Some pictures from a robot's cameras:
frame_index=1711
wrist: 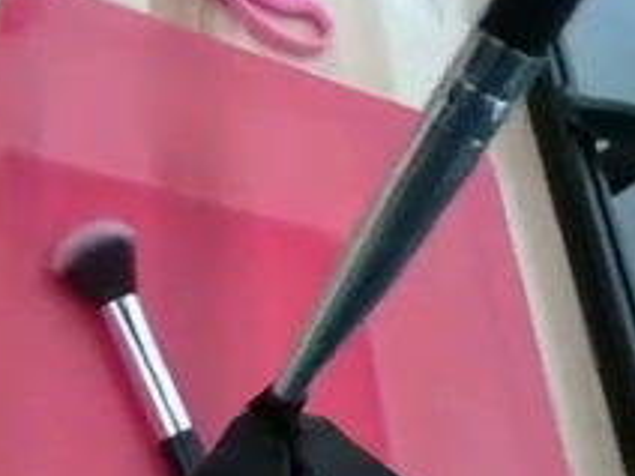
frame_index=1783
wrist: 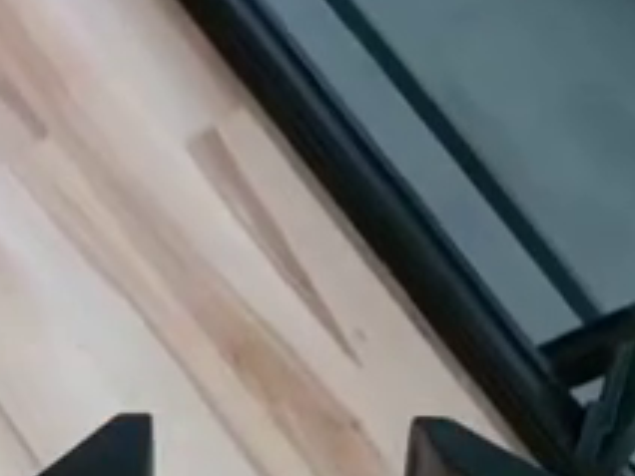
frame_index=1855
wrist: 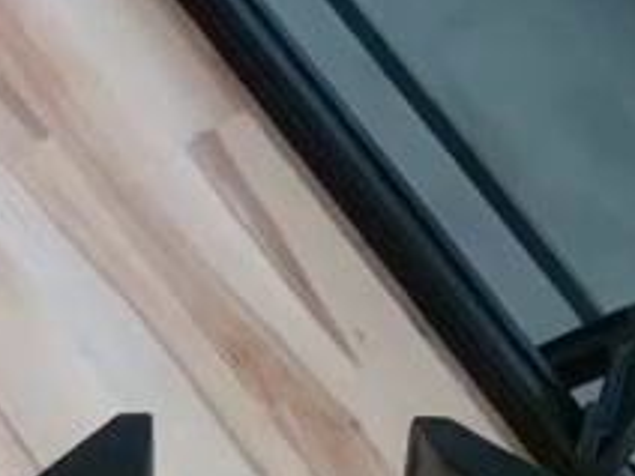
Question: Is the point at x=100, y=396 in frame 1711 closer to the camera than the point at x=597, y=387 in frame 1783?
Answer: yes

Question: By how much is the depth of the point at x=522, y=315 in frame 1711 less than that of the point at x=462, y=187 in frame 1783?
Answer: 67.4 in

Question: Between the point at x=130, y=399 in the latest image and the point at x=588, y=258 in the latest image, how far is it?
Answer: around 78.5 in

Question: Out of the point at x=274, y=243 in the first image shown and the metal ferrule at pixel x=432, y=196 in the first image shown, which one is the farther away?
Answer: the point at x=274, y=243 in the first image shown

